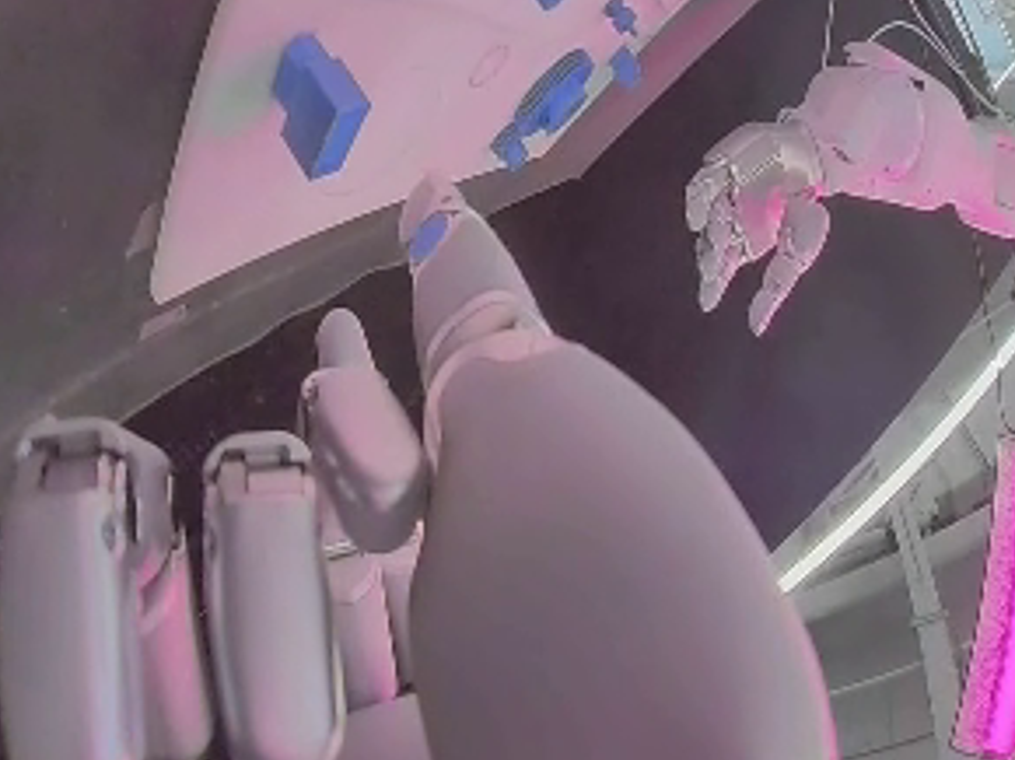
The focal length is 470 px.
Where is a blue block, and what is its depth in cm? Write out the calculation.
Location: (320, 103)
Edges: (283, 57), (349, 156)
Span in pixels = √((349 − 283)² + (156 − 57)²) = 119 px
Physical span ≈ 2.8 cm
Depth = focal length × physical span / span in pixels = 470 × 2.8 / 119 = 11.1 cm
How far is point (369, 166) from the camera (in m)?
0.206
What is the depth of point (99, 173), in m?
0.090
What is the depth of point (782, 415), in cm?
119.2
